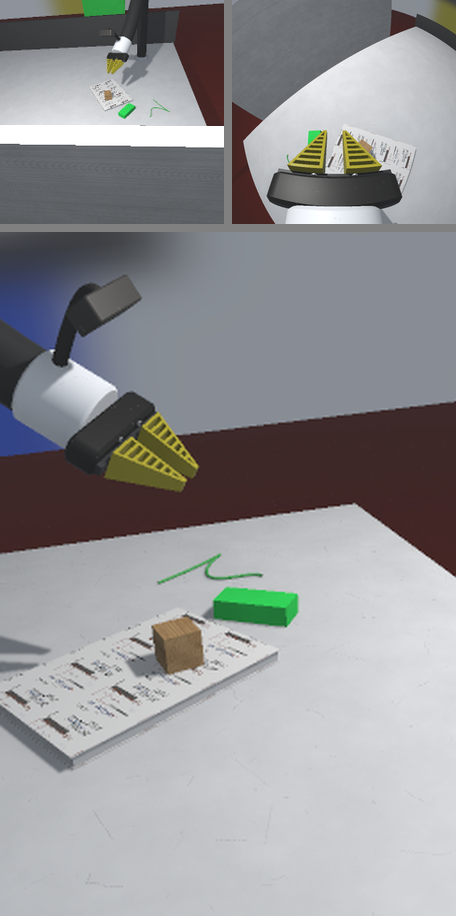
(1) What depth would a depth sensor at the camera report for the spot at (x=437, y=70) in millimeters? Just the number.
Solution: 370
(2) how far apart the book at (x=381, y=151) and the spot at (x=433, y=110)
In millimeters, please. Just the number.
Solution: 246
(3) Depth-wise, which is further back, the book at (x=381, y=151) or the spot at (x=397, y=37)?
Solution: spot at (x=397, y=37)
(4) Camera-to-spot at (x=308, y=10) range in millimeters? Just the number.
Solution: 379
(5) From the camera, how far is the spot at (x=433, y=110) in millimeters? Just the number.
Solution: 300
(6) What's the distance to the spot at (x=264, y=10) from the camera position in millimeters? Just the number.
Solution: 242
